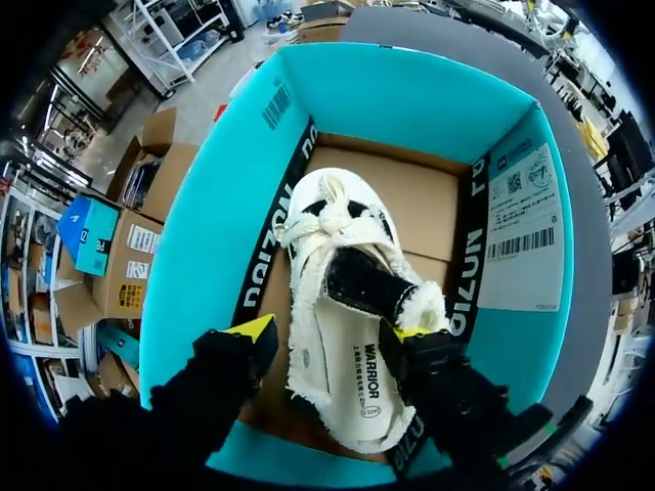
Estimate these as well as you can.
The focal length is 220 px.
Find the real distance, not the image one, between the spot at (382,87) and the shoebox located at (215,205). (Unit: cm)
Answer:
14.4 centimetres
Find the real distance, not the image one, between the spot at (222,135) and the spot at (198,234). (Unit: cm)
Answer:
5.9 centimetres
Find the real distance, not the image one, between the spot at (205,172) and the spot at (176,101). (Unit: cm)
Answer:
284.4 centimetres
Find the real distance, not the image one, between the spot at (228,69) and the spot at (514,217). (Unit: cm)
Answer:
271.8 centimetres
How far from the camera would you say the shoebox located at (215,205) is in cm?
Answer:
11.5 centimetres
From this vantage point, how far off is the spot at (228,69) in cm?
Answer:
163.1 centimetres
